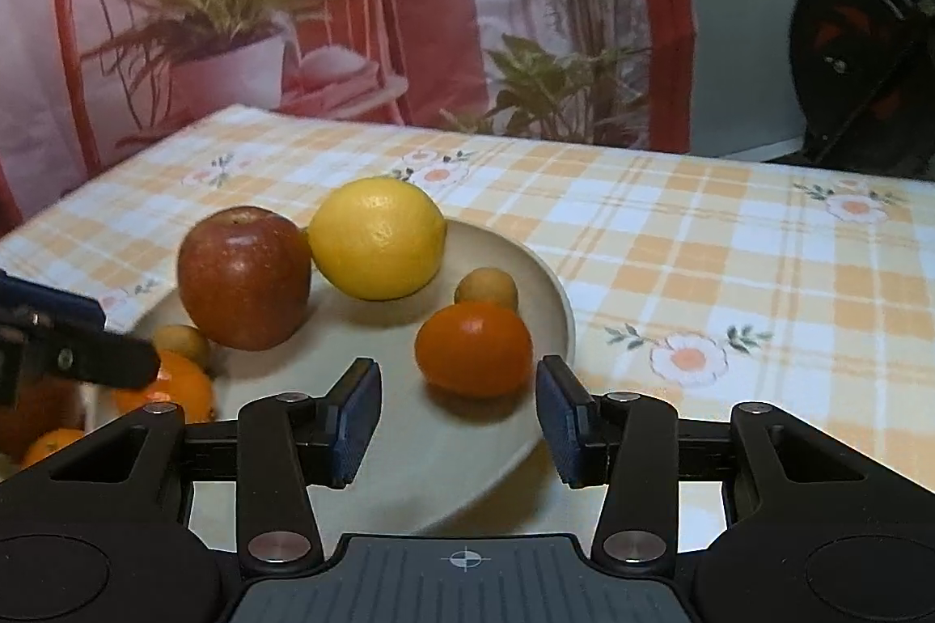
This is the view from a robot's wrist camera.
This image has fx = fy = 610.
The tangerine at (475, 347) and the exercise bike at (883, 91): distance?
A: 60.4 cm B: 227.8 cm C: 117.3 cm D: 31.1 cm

C: 117.3 cm

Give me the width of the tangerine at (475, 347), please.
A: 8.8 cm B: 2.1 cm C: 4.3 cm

C: 4.3 cm

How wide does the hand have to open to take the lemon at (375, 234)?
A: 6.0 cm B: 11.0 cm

A: 6.0 cm

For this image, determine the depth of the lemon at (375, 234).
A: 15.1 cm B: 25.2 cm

B: 25.2 cm

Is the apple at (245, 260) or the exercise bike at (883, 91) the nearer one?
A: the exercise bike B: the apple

B: the apple

